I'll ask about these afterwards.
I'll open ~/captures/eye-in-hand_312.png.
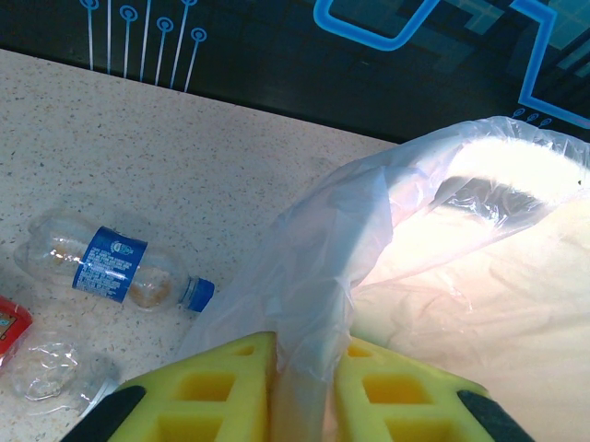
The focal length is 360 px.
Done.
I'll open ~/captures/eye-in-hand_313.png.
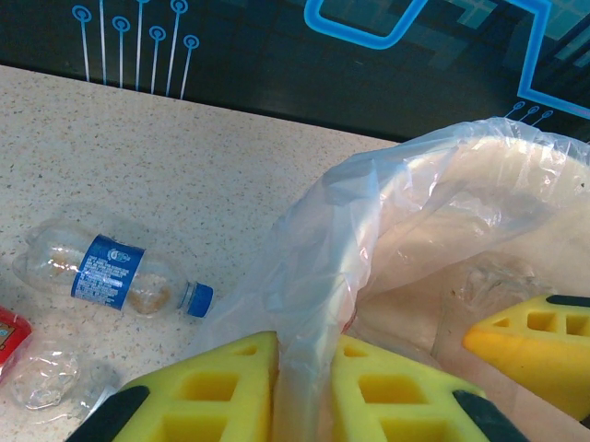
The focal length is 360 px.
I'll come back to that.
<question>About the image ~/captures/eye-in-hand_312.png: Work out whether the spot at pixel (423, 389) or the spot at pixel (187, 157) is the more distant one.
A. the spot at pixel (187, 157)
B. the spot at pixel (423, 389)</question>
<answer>A.</answer>
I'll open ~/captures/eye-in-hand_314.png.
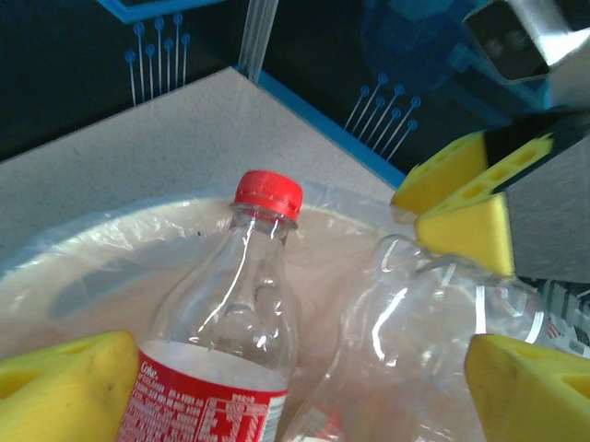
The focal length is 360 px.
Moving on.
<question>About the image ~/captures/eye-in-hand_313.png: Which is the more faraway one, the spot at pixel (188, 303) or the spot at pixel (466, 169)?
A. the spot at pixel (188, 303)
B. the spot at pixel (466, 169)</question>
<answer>A.</answer>
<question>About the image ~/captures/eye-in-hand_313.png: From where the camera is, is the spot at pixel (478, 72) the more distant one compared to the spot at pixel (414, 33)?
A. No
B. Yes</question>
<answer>B.</answer>
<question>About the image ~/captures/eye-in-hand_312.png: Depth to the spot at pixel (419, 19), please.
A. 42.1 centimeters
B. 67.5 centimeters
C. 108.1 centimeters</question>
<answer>A.</answer>
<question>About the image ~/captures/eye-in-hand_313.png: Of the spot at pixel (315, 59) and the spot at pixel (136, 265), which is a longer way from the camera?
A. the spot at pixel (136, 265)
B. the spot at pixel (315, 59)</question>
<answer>B.</answer>
